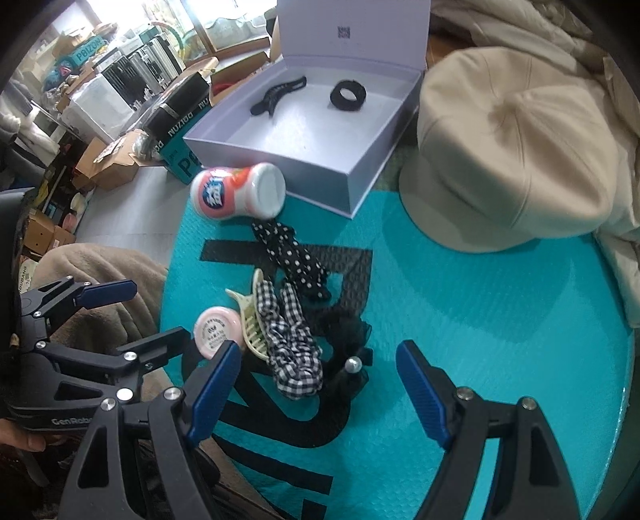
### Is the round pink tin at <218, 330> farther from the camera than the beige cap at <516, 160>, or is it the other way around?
The round pink tin.

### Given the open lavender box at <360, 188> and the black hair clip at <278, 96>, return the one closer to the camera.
The open lavender box.

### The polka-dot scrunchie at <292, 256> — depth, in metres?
0.199 metres.

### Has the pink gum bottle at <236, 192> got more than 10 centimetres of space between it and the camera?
Yes.

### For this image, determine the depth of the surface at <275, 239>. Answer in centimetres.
20.4 centimetres.

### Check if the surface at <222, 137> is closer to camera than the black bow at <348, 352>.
No.

